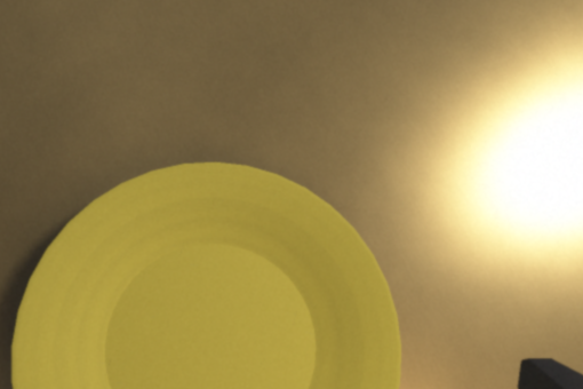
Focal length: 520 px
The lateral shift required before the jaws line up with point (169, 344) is two inches to the left.
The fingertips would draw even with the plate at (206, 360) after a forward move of nine inches.
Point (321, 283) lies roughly ten inches from the fingertips.
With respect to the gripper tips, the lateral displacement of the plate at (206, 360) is one inch to the left.
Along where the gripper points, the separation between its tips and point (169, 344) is nine inches.
